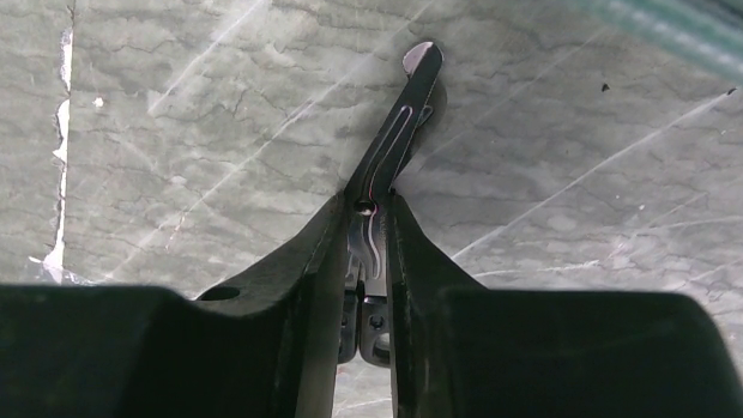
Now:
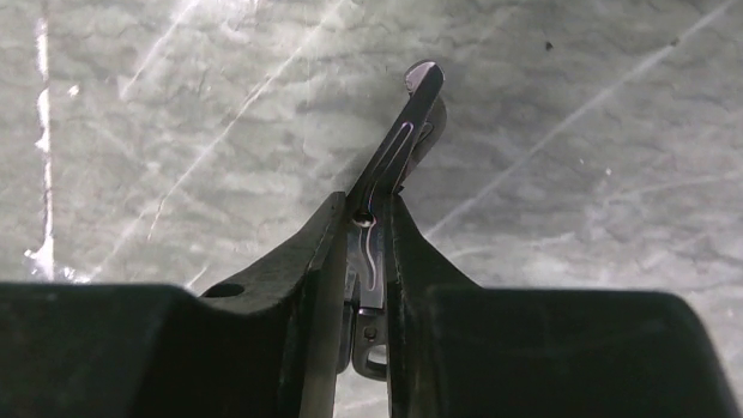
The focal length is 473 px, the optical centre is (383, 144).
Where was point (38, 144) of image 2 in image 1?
[56, 153]
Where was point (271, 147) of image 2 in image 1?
[305, 169]
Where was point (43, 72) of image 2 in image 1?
[66, 82]
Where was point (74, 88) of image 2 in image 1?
[99, 100]
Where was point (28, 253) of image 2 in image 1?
[33, 258]
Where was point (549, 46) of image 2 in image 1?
[605, 87]
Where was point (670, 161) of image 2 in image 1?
[703, 200]
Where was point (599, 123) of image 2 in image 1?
[641, 163]
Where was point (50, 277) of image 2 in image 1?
[58, 281]
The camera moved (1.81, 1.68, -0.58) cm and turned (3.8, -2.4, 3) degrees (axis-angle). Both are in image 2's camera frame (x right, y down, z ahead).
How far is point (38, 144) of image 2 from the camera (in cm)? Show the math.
Same point in image 1: (56, 153)
Lens distortion: small
Without the rotation = (56, 153) rotated by (-3.8, 2.4, -3) degrees = (85, 200)
Disparity in y = 200 - 144 = 56 px
Pixels from centre = 200 - 144 = 56 px
Depth = (focal length · move down - pixels from centre · move ahead) / disparity = (473 · 1.68 - 56 · (-0.58)) / 56 = (794.64 - (-32.48)) / 56 = 827.12 / 56 = 14.8 cm
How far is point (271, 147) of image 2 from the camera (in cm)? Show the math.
Same point in image 1: (305, 169)
Lens distortion: small
Without the rotation = (305, 169) rotated by (-3.8, 2.4, -3) degrees = (327, 204)
Disparity in y = 204 - 147 = 57 px
Pixels from centre = 204 - 144 = 60 px
Depth = (focal length · move down - pixels from centre · move ahead) / disparity = (473 · 1.68 - 60 · (-0.58)) / 57 = (794.64 - (-34.8)) / 57 = 829.44 / 57 = 14.6 cm
